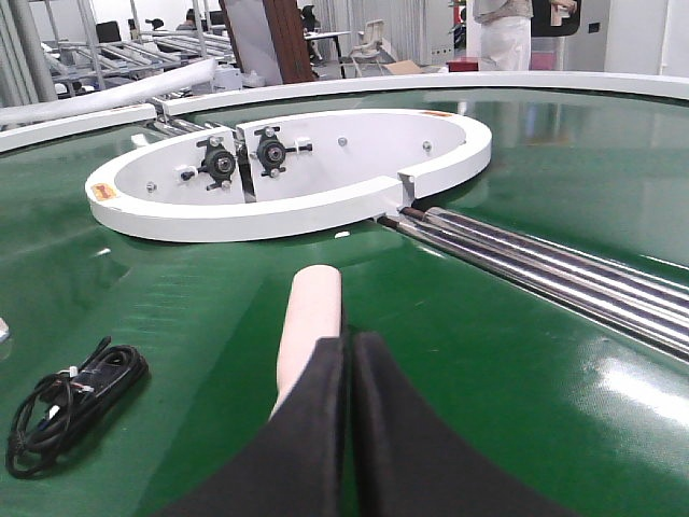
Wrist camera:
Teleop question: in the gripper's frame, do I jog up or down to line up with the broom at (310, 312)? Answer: Down
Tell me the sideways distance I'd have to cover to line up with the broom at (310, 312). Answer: Left by 0.022 m
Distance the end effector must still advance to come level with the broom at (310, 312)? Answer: Around 0.220 m
